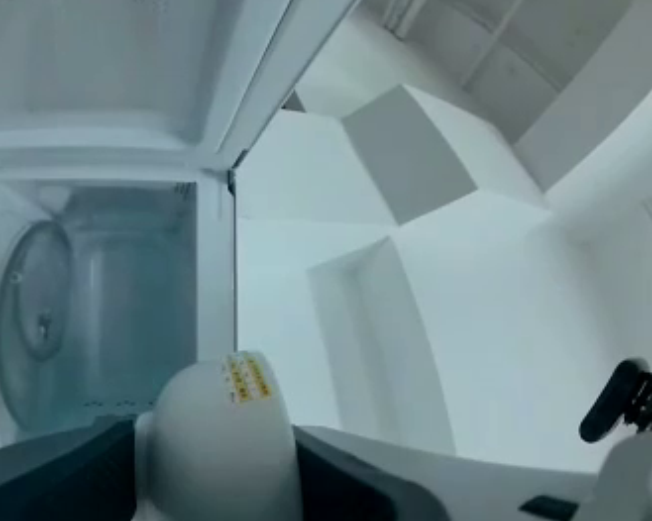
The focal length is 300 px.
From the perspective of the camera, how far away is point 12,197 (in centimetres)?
15.9

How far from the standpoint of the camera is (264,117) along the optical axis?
6.17 inches

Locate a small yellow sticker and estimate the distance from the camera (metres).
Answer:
[246, 381], 0.096 metres

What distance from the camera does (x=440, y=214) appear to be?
0.703 metres

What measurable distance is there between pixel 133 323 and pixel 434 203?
65.1cm

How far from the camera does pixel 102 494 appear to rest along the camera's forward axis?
5.3cm

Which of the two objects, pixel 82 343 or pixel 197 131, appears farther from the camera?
pixel 82 343

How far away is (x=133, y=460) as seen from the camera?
7.5cm

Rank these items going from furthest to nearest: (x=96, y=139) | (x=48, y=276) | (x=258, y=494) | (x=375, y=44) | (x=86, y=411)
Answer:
(x=375, y=44) > (x=86, y=411) > (x=48, y=276) > (x=96, y=139) > (x=258, y=494)

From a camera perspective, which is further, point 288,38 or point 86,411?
point 86,411

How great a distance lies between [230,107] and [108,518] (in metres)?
0.182

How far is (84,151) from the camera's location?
0.487 ft

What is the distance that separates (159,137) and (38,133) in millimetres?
81

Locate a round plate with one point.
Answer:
(32, 323)

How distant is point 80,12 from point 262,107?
0.096m

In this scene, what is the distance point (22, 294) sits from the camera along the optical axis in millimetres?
180

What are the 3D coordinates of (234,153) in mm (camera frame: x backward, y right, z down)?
(-197, -60, -76)

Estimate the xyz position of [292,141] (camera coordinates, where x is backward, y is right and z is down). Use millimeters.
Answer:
(-690, -68, -280)

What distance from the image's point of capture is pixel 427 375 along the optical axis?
610 millimetres
